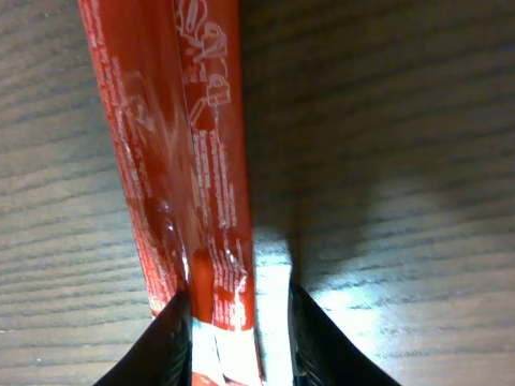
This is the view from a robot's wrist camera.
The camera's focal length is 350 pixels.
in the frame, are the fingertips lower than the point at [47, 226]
Yes.
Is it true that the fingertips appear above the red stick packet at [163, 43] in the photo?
No.
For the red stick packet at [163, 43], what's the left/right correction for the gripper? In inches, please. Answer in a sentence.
Compared with the fingertips, the red stick packet at [163, 43] sits off to the side by 0.5in to the left.
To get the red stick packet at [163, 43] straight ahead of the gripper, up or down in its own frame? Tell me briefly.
Go up.
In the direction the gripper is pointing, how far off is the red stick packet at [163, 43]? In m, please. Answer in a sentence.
The axial distance from the jaws to the red stick packet at [163, 43] is 0.006m.
